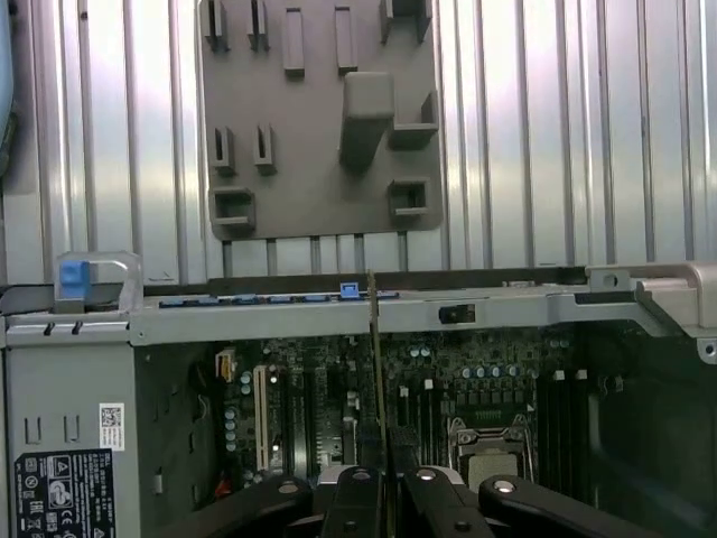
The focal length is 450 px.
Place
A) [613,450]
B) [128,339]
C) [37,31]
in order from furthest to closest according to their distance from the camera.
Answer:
[37,31], [613,450], [128,339]

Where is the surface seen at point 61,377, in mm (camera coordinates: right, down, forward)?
(-156, 53, 231)

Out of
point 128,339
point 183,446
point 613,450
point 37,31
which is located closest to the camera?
point 128,339

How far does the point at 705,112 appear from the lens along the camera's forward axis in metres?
0.42

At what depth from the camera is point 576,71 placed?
1.365ft

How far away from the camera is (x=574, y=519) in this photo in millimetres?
94

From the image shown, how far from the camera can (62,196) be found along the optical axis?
392mm

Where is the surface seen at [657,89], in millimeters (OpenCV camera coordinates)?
(288, -179, 420)

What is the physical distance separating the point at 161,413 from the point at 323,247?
0.19m

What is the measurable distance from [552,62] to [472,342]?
10.80 inches

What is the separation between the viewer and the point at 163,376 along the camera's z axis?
0.27 metres

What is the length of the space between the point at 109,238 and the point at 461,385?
1.111 ft

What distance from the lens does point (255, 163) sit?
0.37 meters

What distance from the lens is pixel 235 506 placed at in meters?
0.10

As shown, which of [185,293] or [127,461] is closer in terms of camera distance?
[127,461]

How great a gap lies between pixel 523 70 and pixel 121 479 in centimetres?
45.1

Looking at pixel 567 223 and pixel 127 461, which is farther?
pixel 567 223

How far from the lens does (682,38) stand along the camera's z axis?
16.61 inches

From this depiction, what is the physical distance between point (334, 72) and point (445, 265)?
200mm

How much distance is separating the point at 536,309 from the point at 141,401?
8.71 inches

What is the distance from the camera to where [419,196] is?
374mm

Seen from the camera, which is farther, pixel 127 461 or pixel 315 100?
pixel 315 100

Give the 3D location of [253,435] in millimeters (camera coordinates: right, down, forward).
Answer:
(-89, 138, 381)
